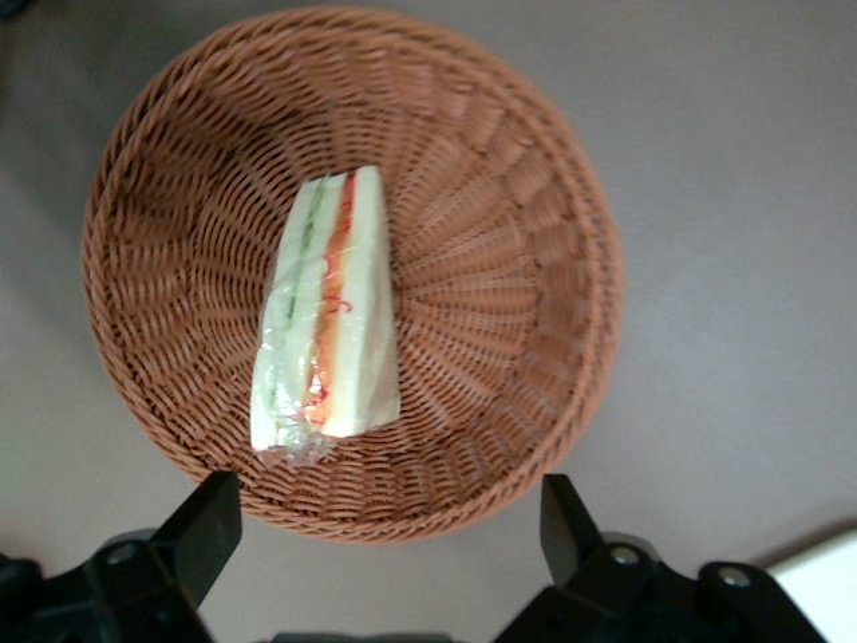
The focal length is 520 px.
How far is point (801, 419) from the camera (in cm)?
32.8
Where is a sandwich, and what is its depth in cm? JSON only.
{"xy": [330, 326], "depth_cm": 23.0}
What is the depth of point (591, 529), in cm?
11.5
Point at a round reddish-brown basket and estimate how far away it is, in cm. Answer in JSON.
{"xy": [536, 256], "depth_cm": 30.0}
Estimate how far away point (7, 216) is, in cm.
34.0
